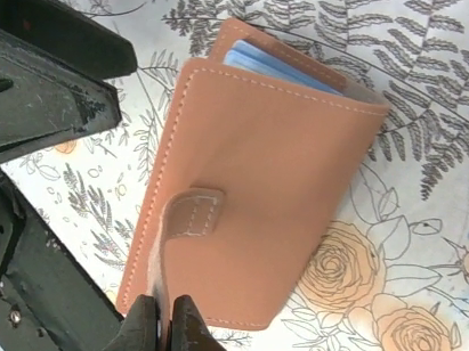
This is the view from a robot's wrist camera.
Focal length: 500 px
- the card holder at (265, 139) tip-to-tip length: 0.103 m.
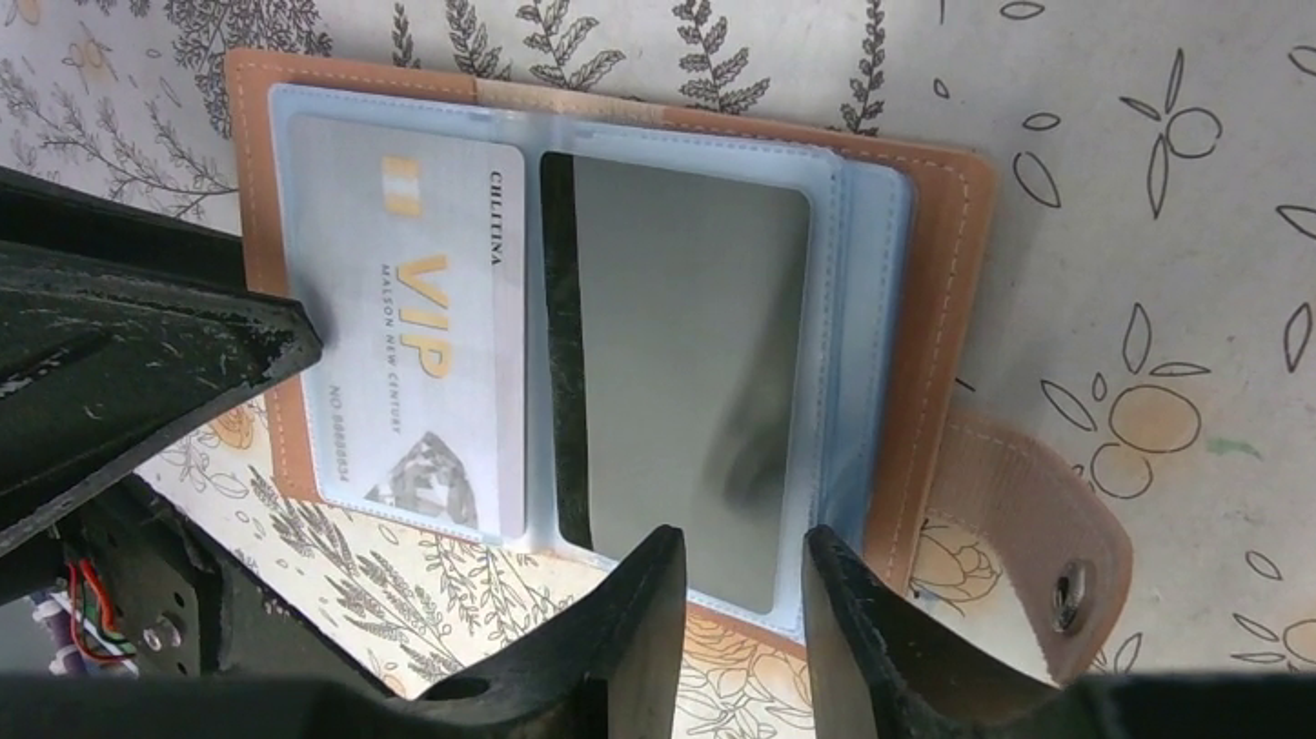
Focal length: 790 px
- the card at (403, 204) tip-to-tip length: 0.090 m.
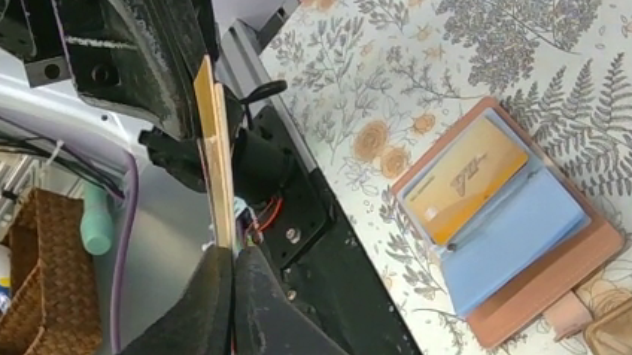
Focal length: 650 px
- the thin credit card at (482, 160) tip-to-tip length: 0.085 m.
